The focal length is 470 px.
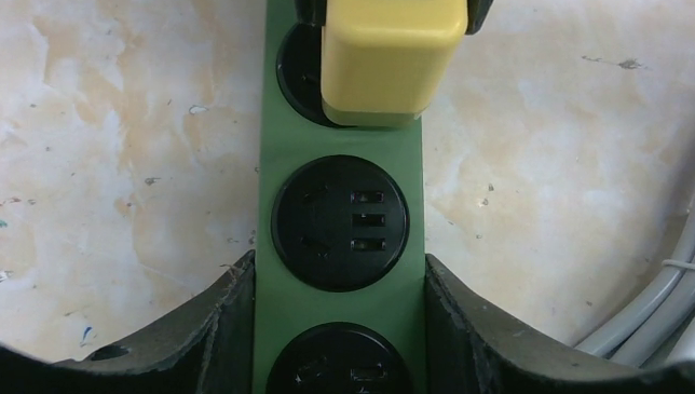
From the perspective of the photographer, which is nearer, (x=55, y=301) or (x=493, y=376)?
(x=493, y=376)

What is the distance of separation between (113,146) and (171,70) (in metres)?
0.034

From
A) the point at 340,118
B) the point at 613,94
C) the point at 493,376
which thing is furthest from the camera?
the point at 613,94

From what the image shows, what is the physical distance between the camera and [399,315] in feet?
0.399

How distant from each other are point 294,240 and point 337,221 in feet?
0.040

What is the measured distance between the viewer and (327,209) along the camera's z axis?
0.404ft

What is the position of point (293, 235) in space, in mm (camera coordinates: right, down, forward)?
(-14, 10, 122)

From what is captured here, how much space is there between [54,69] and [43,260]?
7.0 centimetres

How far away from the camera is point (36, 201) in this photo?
6.19 inches

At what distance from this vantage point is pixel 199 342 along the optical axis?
0.080 meters

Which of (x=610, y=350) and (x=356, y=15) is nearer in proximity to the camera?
(x=356, y=15)

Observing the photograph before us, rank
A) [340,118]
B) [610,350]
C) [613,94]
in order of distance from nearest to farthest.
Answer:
1. [340,118]
2. [610,350]
3. [613,94]

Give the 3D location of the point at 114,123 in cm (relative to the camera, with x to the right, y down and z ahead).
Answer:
(-8.3, -2.6, 16.5)

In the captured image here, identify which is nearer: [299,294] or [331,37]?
[331,37]

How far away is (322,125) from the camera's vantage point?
13.0cm

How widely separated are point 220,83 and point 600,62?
143mm

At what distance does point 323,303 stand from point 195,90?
0.096 meters

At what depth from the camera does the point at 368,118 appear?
0.114 meters

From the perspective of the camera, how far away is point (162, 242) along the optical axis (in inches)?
6.13

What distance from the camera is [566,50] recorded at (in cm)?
17.9

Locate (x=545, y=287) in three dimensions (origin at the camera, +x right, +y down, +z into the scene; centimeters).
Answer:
(6.7, 3.1, 15.7)

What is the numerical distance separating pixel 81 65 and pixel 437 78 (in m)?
0.140

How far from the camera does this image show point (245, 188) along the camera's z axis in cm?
16.1
